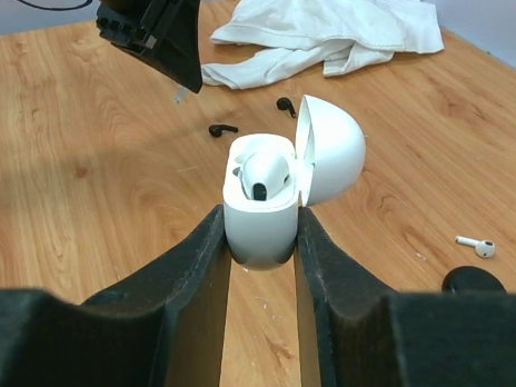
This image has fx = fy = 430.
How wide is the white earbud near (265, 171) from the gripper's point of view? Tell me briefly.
Somewhere near 13 mm.
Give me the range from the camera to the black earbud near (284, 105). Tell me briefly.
520 mm or so.
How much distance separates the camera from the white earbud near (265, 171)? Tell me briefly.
114 mm, roughly.
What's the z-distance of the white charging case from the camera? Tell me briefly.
Roughly 109 mm.
